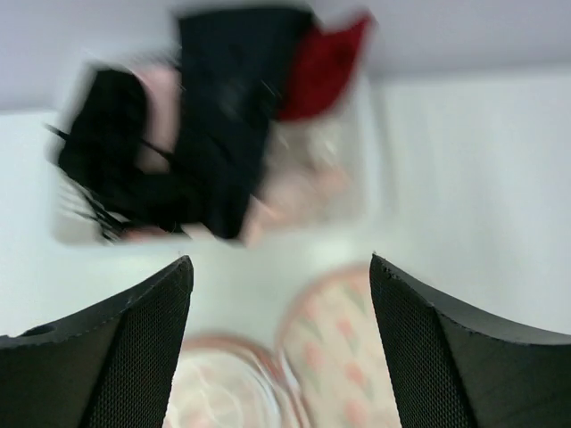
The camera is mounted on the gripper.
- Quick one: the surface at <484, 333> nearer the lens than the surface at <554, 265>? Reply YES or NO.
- YES
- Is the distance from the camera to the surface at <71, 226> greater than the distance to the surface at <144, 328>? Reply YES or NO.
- YES
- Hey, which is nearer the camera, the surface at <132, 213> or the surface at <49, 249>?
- The surface at <132, 213>
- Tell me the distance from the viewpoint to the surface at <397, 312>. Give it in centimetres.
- 11.2 cm
